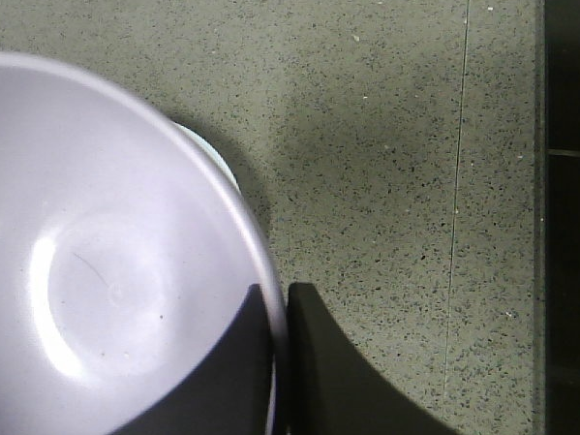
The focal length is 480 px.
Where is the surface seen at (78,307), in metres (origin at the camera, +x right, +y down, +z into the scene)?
(-0.070, 0.030, 0.159)

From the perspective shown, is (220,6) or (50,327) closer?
(50,327)

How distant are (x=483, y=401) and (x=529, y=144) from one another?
0.602 feet

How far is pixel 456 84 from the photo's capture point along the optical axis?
0.38 metres

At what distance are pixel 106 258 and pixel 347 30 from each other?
0.33 metres

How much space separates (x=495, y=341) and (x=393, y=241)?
0.09m

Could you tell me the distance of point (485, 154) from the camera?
0.36 m

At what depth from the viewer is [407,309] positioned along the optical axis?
32.8cm

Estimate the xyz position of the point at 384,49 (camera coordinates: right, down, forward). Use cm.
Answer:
(8.0, -14.1, 40.0)

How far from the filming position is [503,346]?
31.3cm

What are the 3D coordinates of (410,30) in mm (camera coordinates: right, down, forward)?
(102, -159, 404)

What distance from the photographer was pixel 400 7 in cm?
41.4

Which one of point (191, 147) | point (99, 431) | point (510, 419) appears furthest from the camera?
point (510, 419)

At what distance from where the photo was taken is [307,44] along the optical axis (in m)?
0.41

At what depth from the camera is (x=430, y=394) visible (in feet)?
1.02

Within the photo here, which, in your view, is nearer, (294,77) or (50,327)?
(50,327)

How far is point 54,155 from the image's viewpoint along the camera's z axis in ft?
0.48

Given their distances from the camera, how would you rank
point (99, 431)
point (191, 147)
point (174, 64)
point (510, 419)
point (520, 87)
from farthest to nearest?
point (174, 64), point (520, 87), point (510, 419), point (99, 431), point (191, 147)

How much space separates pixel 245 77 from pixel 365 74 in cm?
10.3

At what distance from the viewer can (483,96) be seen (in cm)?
37.3

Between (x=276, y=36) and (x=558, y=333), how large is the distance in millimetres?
319

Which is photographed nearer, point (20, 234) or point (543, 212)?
point (20, 234)

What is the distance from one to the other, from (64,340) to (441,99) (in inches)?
12.60
